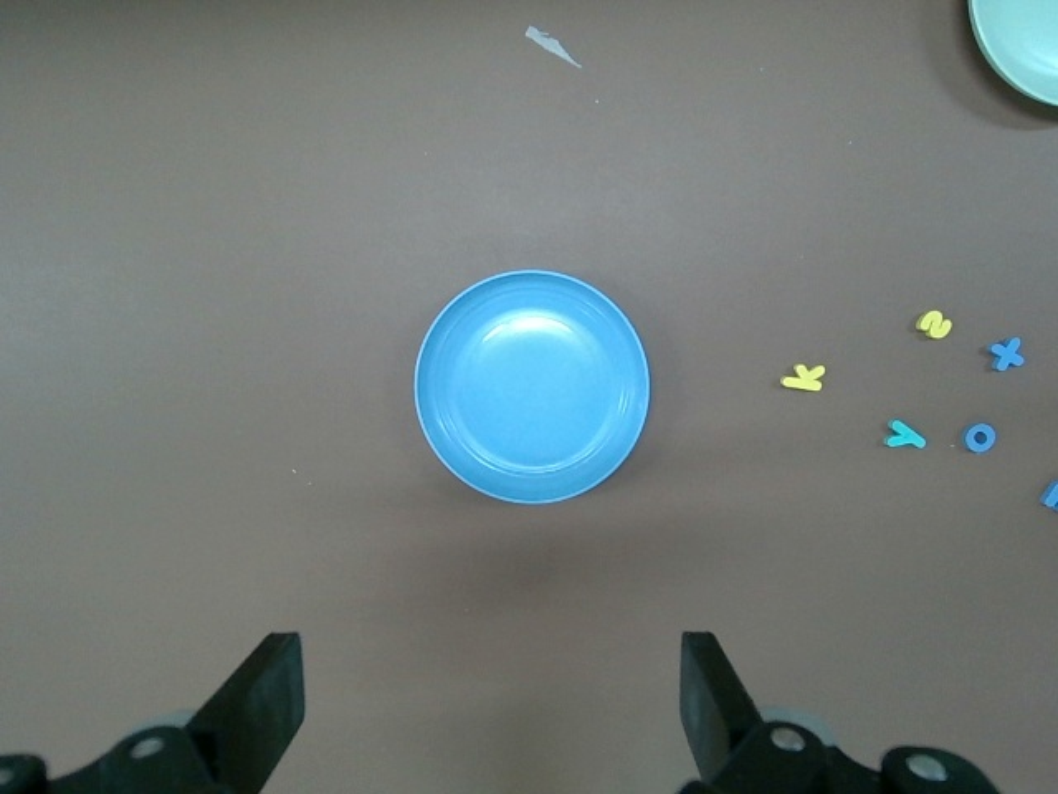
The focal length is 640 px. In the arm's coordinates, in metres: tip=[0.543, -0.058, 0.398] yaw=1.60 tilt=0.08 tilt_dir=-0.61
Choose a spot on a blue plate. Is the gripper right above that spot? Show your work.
Blue plate: pixel (533, 386)
Where the gripper would land: (544, 406)
Offset right in the picture ≈ -0.008 m
Offset up in the picture ≈ 0.017 m
Picture right, in the arm's axes = (cos(yaw), sin(yaw)) = (cos(1.60), sin(1.60)) = (-0.029, 1.000)
Picture up, in the arm's axes = (-sin(yaw), cos(yaw)) = (-1.000, -0.029)
Move = offset right × picture right + offset up × picture up = -0.008 × (-0.029, 1.000) + 0.017 × (-1.000, -0.029) = (-0.017, -0.008) m
Target = tip + move = (0.543, -0.058) + (-0.017, -0.008) = (0.526, -0.066) m
Length of the move = √((-0.017)² + (-0.008)²) = 0.019 m
Lined up (within 0.02 m)? 0.019 < 0.02, so yes
